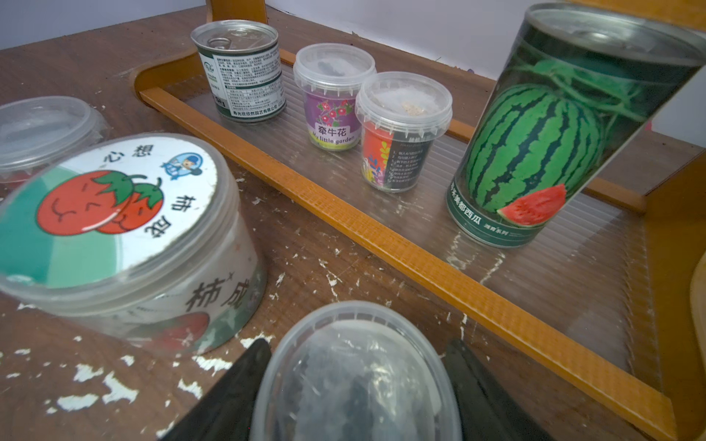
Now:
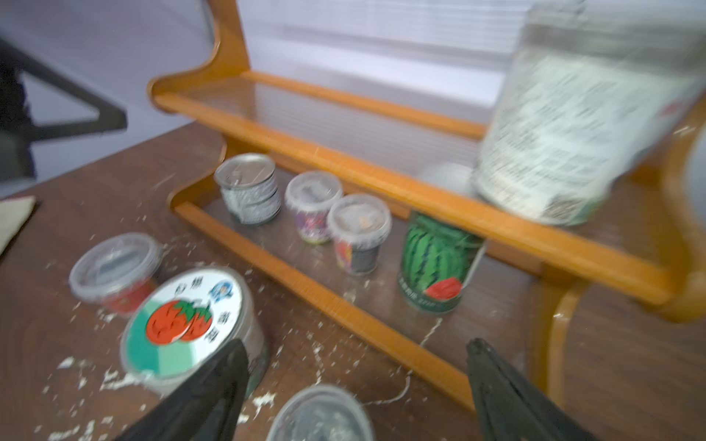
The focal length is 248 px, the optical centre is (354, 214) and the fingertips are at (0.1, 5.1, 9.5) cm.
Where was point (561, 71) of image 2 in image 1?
out of view
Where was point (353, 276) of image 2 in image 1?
[384, 192]
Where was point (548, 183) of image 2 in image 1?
out of view
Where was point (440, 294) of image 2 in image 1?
[524, 216]
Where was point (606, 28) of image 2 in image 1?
out of view
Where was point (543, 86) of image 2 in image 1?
out of view
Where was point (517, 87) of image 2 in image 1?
out of view
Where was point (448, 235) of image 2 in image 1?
[597, 90]
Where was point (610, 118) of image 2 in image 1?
out of view
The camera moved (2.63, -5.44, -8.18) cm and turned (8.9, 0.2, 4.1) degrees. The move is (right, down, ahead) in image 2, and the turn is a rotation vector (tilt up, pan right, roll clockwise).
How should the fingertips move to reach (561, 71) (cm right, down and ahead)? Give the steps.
In image 1: out of view, so can't triangulate
Depth by eye ≈ 11.8 cm
Right of the camera ≈ 9.9 cm
Down from the camera ≈ -6.4 cm
Offset = (right, down, depth) - fingertips = (9.9, -6.4, 11.8) - (0.1, 5.1, 9.5) = (9.8, -11.5, 2.3) cm
Is that point where the fingertips would close? no
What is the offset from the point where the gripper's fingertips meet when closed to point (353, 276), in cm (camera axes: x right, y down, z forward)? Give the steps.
In image 1: (384, 192)
Lens distortion: small, but non-square pixels can throw off triangulation
Depth by eye ≈ 31.0 cm
Right of the camera ≈ -0.1 cm
Down from the camera ≈ 7.2 cm
Offset = (right, down, depth) - fingertips = (-0.1, 7.2, 31.0) - (0.1, 5.1, 9.5) = (-0.2, 2.1, 21.5) cm
Is that point where the fingertips would close? no
